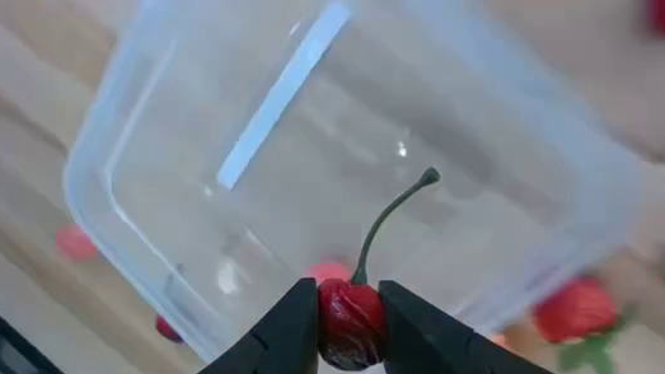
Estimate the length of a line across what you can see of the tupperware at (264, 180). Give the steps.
Real size ~ 32.1 cm
Opposite edges: (65, 180), (633, 180)
Size in the image = 633 - 65 = 568 px
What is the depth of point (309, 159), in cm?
21.4
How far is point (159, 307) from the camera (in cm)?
28.2
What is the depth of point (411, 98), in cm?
18.8
